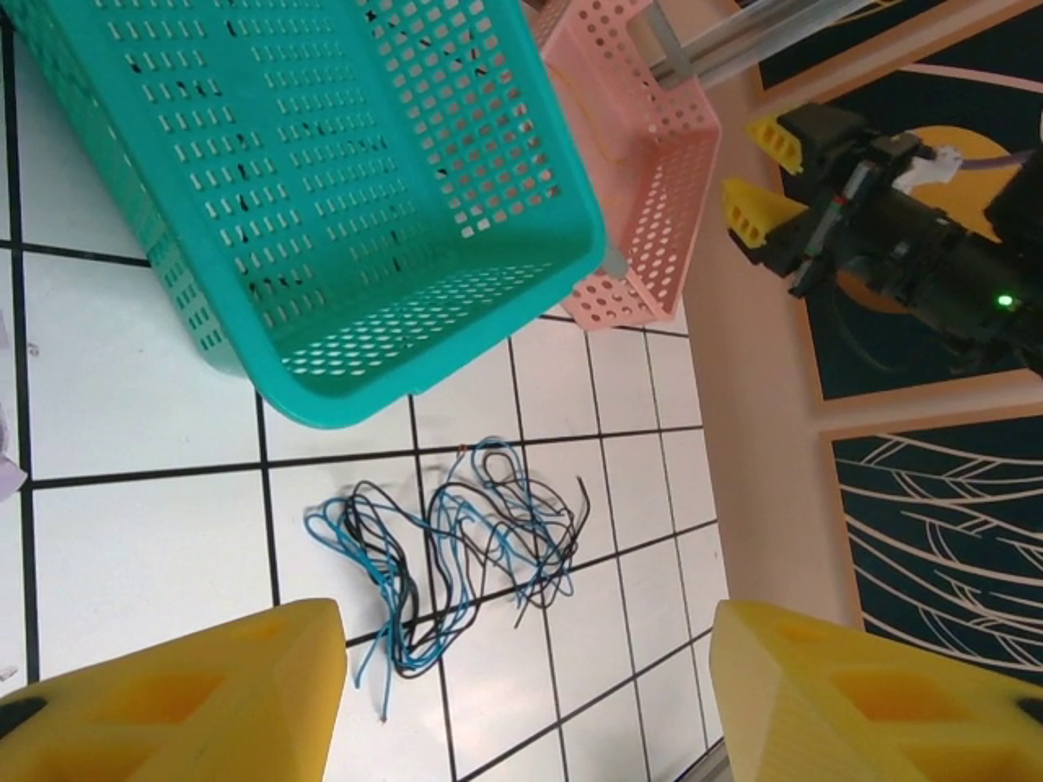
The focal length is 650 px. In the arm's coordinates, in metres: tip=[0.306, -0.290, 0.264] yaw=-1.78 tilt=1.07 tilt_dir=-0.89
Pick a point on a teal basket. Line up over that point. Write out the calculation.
Teal basket: at (349, 186)
Spot straight below the gripper: (44, 601)
Error right in the image: about 0.113 m
Error up in the image: about 0.243 m
Image right, in the arm's axes = (cos(yaw), sin(yaw)) = (cos(-1.78), sin(-1.78)) = (-0.208, -0.978)
Image up, in the arm's axes = (-sin(yaw), cos(yaw)) = (0.978, -0.208)
Move = error right * image right + error up * image up = 0.113 * (-0.208, -0.978) + 0.243 * (0.978, -0.208) = (0.214, -0.161) m
Goal = tip + move = (0.306, -0.290) + (0.214, -0.161) = (0.520, -0.451) m
Length of the move = sqrt(0.214^2 + (-0.161)^2) = 0.268 m
Lined up before moving (within 0.02 m)? 0.268 >= 0.02, so no
